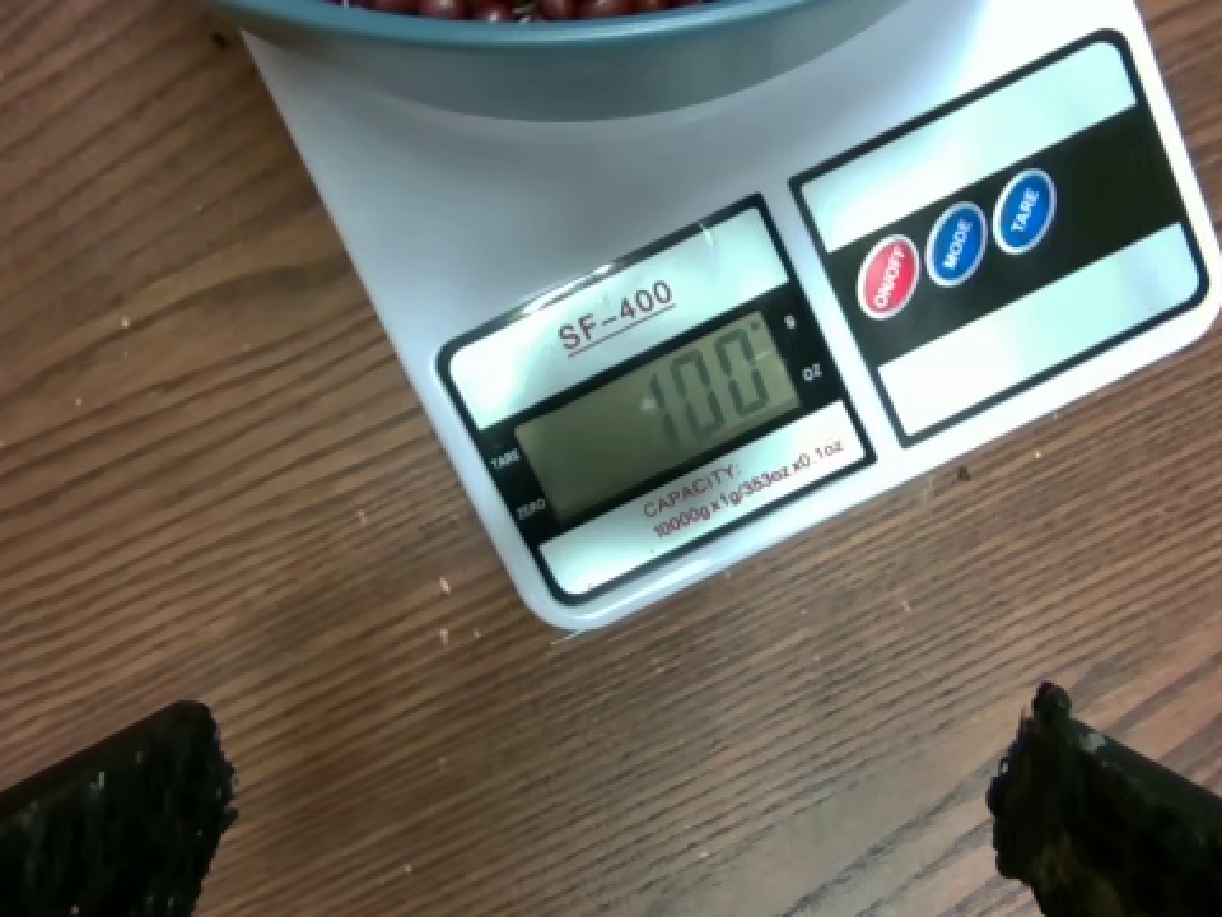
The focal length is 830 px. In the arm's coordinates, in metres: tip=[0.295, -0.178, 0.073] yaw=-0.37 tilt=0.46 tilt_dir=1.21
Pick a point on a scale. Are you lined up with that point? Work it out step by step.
Scale: at (744, 296)
Going straight down, the gripper lands at: (628, 622)
Error right in the image ≈ 0.022 m
Error up in the image ≈ 0.065 m
Image right, in the arm's axes = (cos(yaw), sin(yaw)) = (cos(-0.37), sin(-0.37)) = (0.932, -0.362)
Image up, in the arm's axes = (-sin(yaw), cos(yaw)) = (0.362, 0.932)
Move = error right × image right + error up × image up = 0.022 × (0.932, -0.362) + 0.065 × (0.362, 0.932) = (0.044, 0.053) m
New position = tip + move = (0.295, -0.178) + (0.044, 0.053) = (0.339, -0.125) m
Length of the move = √(0.044² + 0.053²) = 0.069 m
Lined up (within 0.02 m)? 0.069 ≥ 0.02, so no
